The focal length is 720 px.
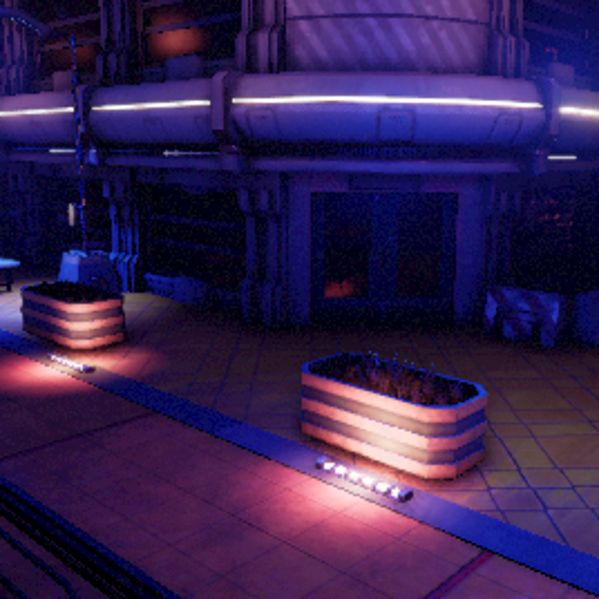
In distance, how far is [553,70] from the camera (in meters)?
14.5

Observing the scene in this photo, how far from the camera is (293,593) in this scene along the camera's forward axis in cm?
567

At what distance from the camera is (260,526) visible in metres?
6.69

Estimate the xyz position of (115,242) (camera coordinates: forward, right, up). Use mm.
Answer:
(17763, -4352, 1409)

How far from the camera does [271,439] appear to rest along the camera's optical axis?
8.60 m

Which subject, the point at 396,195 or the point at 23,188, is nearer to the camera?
the point at 396,195

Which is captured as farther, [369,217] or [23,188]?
[23,188]

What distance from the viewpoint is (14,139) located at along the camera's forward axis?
19379 millimetres

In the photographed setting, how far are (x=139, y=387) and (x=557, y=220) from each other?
416 inches

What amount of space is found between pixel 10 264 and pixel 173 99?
6176 mm

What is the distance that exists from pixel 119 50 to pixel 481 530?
13761 mm

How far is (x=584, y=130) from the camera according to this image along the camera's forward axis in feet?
46.1

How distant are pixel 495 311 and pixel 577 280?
5.19 meters

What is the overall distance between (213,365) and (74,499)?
4465 millimetres

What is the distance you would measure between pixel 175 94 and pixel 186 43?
2.16 metres

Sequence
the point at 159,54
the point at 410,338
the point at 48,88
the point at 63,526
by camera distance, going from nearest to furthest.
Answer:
the point at 63,526 → the point at 410,338 → the point at 159,54 → the point at 48,88

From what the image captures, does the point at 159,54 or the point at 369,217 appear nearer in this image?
the point at 369,217

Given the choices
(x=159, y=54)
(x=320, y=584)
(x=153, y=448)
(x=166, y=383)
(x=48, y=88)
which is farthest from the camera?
(x=48, y=88)

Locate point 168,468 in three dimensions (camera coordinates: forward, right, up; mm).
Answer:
(7957, -1367, -1811)

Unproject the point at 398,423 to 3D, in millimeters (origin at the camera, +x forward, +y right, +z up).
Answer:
(7514, 1083, -1298)

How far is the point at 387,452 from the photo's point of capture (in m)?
7.65

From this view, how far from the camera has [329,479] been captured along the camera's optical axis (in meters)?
7.52

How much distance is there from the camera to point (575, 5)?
15535 millimetres
